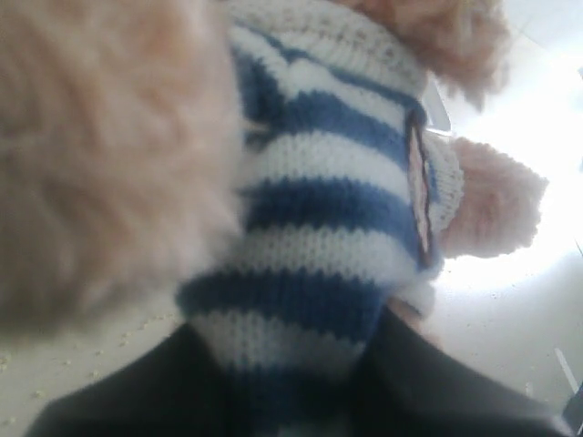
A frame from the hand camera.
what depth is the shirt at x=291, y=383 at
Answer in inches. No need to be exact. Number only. 3
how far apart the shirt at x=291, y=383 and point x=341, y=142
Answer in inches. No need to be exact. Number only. 2
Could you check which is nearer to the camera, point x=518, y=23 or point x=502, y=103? point x=502, y=103
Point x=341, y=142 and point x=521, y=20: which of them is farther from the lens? point x=521, y=20
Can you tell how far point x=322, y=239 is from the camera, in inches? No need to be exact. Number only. 3
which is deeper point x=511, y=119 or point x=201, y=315 point x=511, y=119
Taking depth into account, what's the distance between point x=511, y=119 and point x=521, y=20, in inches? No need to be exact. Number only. 22
